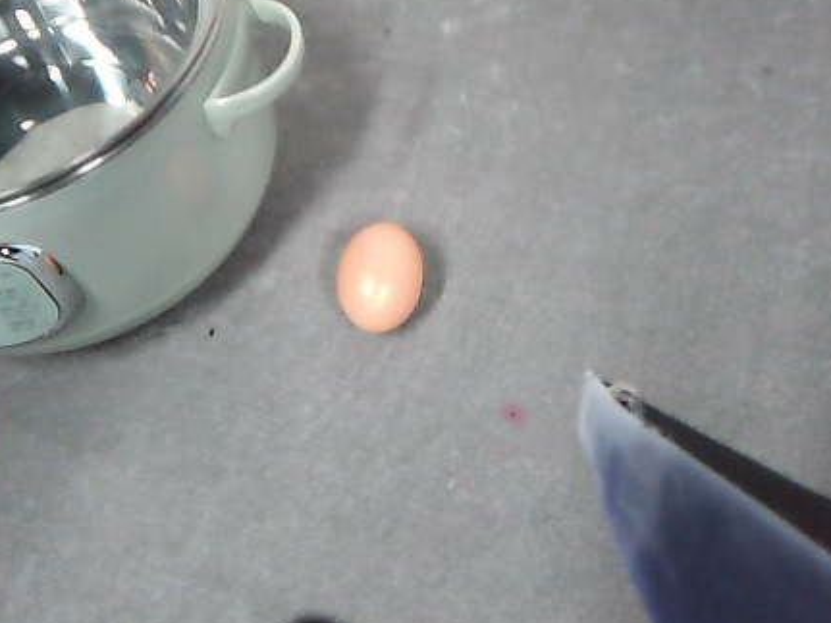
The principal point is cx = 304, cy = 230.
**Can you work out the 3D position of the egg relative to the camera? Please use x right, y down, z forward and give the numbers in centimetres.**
(3.7, 2.1, 42.0)

